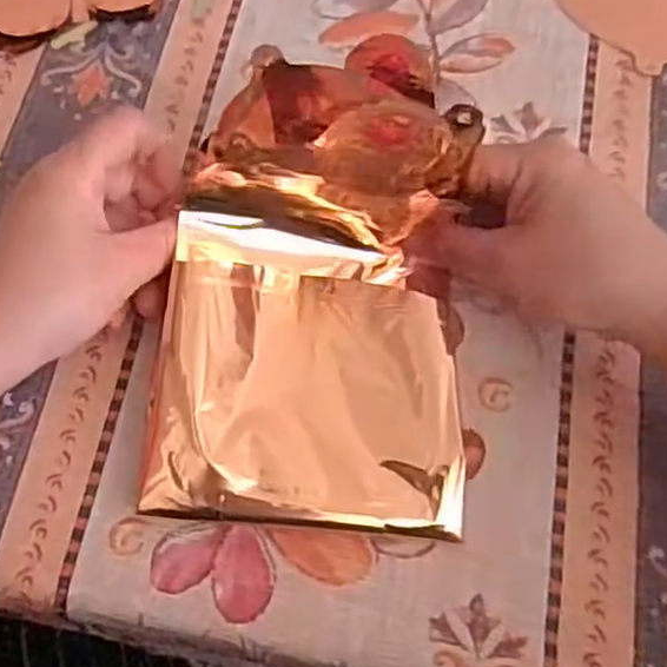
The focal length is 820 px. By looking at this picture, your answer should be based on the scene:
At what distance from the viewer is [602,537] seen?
36.1cm

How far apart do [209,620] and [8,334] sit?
0.137m

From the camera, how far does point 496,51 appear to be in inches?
17.48

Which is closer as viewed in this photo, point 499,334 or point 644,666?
point 644,666

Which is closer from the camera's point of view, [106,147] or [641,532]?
[106,147]

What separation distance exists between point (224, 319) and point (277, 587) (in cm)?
11.0

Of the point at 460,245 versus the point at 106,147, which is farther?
the point at 460,245

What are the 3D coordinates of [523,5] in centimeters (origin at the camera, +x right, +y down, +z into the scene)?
(10.1, -17.8, 45.6)

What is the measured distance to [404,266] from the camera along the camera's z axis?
390mm

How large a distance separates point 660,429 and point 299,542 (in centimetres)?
16.4

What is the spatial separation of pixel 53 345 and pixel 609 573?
239mm

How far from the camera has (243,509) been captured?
13.24 inches

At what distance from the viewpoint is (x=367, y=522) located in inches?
13.46

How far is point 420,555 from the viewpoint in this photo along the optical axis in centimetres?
34.9

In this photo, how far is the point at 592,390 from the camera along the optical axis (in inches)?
15.11

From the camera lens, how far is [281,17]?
0.435 meters

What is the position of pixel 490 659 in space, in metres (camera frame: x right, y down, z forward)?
(0.058, 0.124, 0.339)

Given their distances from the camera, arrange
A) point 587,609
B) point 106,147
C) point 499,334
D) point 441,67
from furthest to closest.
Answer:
1. point 441,67
2. point 499,334
3. point 587,609
4. point 106,147

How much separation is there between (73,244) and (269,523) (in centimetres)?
13.9

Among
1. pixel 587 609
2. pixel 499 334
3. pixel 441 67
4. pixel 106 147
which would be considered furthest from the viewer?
pixel 441 67

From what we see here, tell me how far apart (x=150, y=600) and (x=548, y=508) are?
0.548ft

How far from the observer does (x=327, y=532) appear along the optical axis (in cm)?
34.8

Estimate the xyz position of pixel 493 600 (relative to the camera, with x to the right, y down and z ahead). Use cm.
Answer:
(6.0, 10.4, 34.6)
